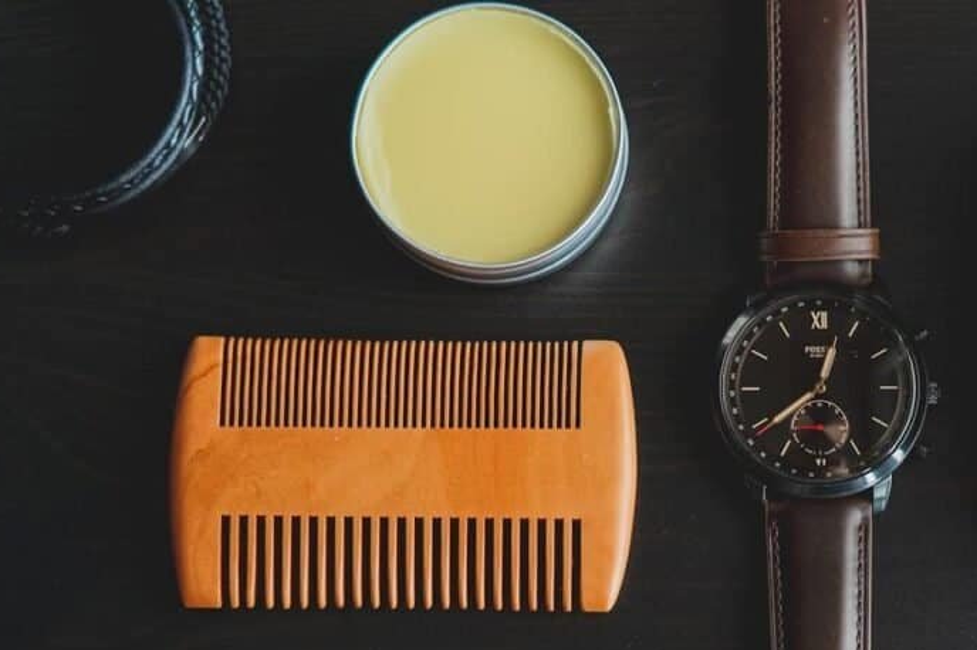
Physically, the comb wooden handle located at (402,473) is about 9.9 cm in length.
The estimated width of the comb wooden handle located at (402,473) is 5.6 cm.
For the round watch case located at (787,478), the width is 4.6 cm.
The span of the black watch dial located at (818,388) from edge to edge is 4.1 cm.
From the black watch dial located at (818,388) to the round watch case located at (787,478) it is 2.1 cm.
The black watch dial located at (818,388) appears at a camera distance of 38.8 cm.
